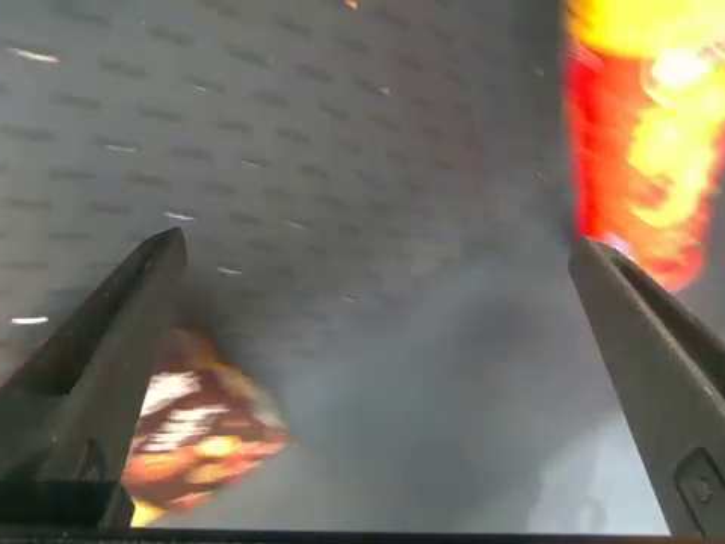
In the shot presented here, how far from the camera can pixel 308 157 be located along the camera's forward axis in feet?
0.909

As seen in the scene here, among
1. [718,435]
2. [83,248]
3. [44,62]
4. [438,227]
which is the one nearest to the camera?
[718,435]

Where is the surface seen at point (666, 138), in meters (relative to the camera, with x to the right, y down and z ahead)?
(0.141, -0.062, 0.235)

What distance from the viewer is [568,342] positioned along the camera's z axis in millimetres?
328

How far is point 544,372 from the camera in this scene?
0.320m

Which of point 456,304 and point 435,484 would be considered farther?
point 456,304

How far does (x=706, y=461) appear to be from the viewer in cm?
8.2

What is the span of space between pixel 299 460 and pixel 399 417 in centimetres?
7.5

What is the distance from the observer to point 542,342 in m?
0.333

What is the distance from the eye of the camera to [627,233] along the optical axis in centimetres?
28.6

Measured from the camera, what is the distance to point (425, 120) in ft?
0.976

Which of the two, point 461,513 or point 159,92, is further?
point 461,513

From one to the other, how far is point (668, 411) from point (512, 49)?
25.9 cm

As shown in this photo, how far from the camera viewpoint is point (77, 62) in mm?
200

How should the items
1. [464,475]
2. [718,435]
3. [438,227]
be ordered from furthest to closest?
[438,227] → [464,475] → [718,435]

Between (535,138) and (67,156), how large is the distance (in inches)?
11.31

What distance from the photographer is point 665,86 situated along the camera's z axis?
217 millimetres

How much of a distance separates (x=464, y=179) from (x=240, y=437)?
0.742 feet

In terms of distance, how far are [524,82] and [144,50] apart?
22.3 centimetres

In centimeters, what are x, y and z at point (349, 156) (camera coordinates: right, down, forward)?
(-0.7, -6.7, 28.9)

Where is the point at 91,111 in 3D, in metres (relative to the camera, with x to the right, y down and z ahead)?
(-0.119, -0.071, 0.211)

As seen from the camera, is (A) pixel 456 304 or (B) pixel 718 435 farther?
(A) pixel 456 304

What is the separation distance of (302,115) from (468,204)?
14.9 cm
